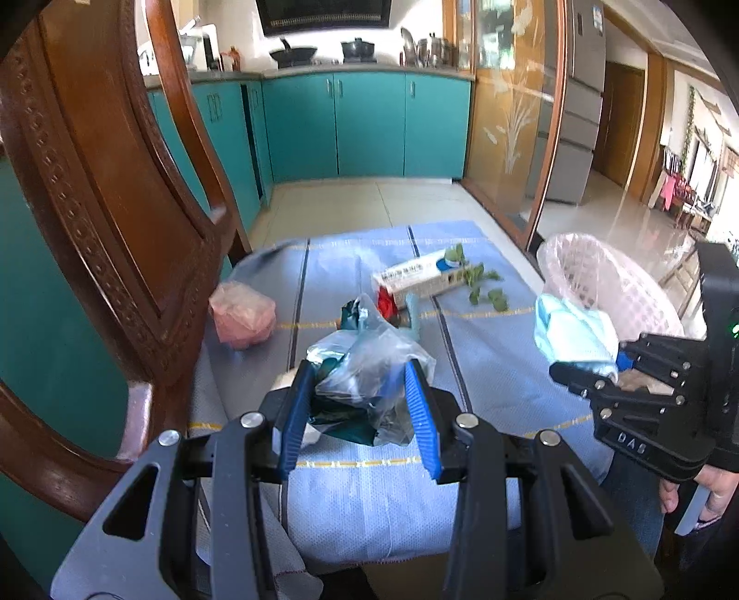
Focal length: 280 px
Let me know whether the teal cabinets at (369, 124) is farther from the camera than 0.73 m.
yes
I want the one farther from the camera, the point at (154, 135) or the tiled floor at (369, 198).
the tiled floor at (369, 198)
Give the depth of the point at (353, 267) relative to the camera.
approx. 0.39 m
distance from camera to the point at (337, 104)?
approx. 1.37 m
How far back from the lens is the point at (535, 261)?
approx. 1.14 m
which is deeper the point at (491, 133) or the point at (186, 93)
the point at (491, 133)
